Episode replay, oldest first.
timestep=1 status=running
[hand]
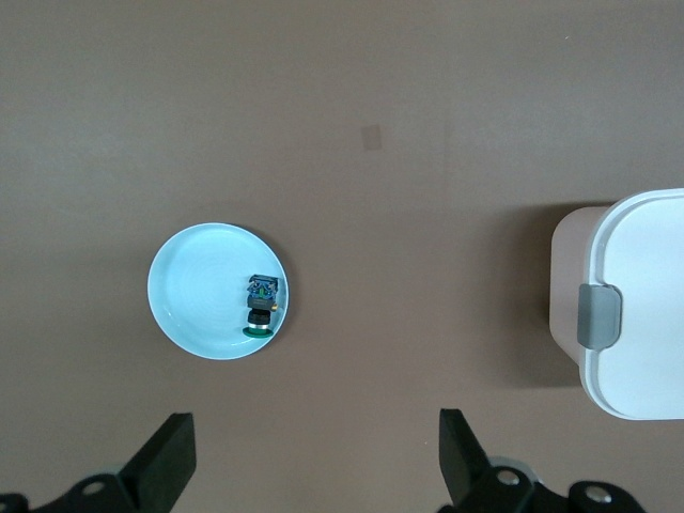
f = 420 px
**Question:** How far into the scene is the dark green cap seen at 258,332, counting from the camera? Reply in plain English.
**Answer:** The camera depth at the dark green cap seen at 258,332 is 54.0 cm.

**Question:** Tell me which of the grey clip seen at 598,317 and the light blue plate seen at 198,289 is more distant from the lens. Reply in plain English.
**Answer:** Comparing how far the grey clip seen at 598,317 and the light blue plate seen at 198,289 are from the camera, the farther is the light blue plate.

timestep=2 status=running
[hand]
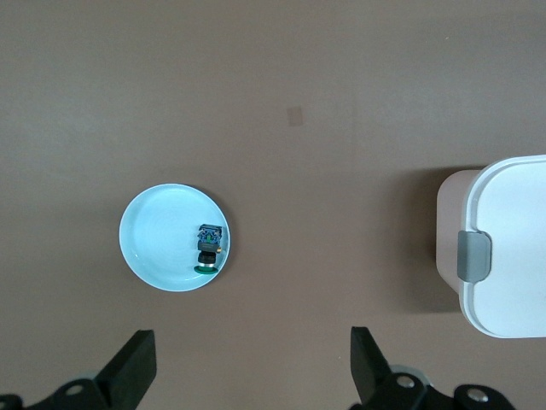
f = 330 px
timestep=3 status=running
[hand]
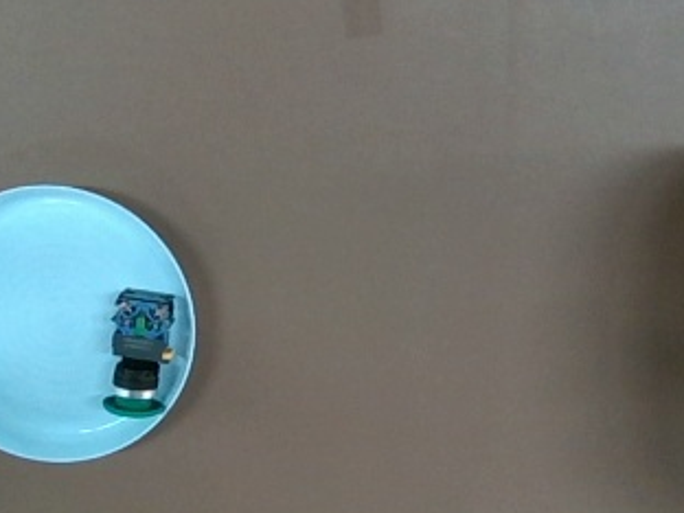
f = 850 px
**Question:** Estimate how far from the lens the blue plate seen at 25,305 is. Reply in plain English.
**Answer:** The camera is separated from the blue plate seen at 25,305 by 55.6 cm.

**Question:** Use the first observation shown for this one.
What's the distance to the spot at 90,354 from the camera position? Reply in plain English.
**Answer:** The distance from the camera to the spot at 90,354 is 57.6 cm.

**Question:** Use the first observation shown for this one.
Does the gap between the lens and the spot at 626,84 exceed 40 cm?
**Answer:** yes

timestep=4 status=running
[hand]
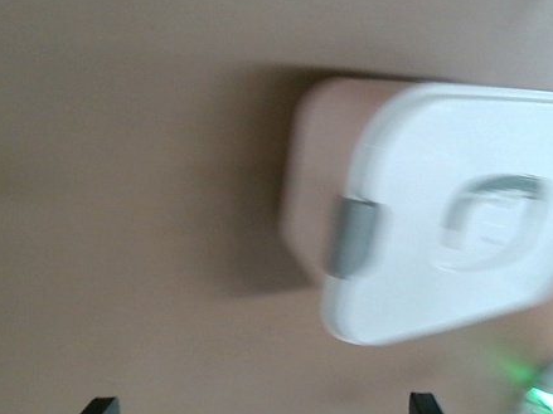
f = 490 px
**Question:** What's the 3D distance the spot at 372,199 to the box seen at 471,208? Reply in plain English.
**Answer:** A straight line from the spot at 372,199 to the box seen at 471,208 would be 11.5 cm long.

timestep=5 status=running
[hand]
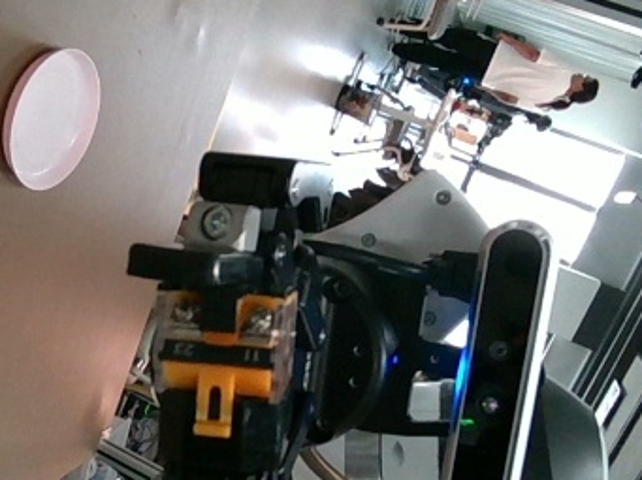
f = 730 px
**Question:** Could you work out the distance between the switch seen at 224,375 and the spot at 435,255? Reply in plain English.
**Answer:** From the switch seen at 224,375 to the spot at 435,255 it is 9.4 cm.

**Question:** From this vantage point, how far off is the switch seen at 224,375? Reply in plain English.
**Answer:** Measured from the camera, the switch seen at 224,375 is 22.5 cm away.

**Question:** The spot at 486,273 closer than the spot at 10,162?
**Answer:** yes

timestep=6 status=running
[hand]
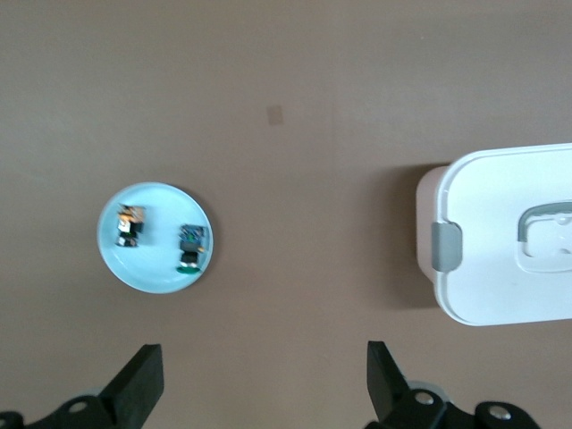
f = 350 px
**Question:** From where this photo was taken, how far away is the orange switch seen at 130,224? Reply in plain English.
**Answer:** The orange switch seen at 130,224 sits 54.4 cm from the camera.

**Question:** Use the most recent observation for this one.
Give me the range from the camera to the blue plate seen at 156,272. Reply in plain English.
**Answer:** The blue plate seen at 156,272 appears at a camera distance of 59.1 cm.

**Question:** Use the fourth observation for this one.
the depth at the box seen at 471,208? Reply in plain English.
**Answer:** The box seen at 471,208 is at a depth of 41.9 cm.

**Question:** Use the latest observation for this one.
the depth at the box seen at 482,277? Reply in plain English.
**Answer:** Measured from the camera, the box seen at 482,277 is 45.3 cm away.

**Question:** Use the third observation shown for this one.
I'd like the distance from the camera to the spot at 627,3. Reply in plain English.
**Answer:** The depth of the spot at 627,3 is 53.5 cm.

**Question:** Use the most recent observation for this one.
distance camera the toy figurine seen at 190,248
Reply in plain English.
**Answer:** From where the picture was taken, the toy figurine seen at 190,248 is about 56.1 cm away.

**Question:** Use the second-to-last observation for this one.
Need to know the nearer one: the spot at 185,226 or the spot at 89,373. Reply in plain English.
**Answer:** The spot at 185,226 and the spot at 89,373 differ in depth, and the closer of them is the spot at 185,226.

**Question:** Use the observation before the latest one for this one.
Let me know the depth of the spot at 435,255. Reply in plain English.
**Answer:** Relative to the camera, the spot at 435,255 sits at a depth of 27.4 cm.

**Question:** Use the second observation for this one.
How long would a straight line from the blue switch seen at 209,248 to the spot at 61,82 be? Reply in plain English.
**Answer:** Measured in 3D, the distance from the blue switch seen at 209,248 to the spot at 61,82 is 35.7 cm.

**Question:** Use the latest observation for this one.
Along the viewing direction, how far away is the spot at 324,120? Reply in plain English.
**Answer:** The z-distance from the camera to the spot at 324,120 is 56.4 cm.

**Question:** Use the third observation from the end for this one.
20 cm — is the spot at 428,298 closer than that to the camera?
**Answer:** no

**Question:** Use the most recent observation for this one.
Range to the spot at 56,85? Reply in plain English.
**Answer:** The spot at 56,85 appears at a camera distance of 54.0 cm.

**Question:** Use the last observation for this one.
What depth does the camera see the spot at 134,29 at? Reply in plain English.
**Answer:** The camera is separated from the spot at 134,29 by 53.1 cm.

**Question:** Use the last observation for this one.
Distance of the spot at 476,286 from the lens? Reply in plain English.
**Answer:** Relative to the camera, the spot at 476,286 sits at a depth of 45.5 cm.

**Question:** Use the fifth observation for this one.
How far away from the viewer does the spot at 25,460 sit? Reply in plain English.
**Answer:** The spot at 25,460 is at a depth of 123.9 cm.

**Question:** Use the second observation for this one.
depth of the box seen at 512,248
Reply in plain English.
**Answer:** The camera's distance to the box seen at 512,248 comes out to 40.5 cm.

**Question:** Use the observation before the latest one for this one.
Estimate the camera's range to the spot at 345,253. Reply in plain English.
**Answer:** The z-distance from the camera to the spot at 345,253 is 27.2 cm.

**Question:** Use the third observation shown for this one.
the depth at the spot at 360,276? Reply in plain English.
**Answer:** The photo places the spot at 360,276 at a depth of 56.1 cm.

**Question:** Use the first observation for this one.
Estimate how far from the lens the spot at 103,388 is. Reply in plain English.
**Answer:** The spot at 103,388 lies at roughly 58.6 cm from the camera.

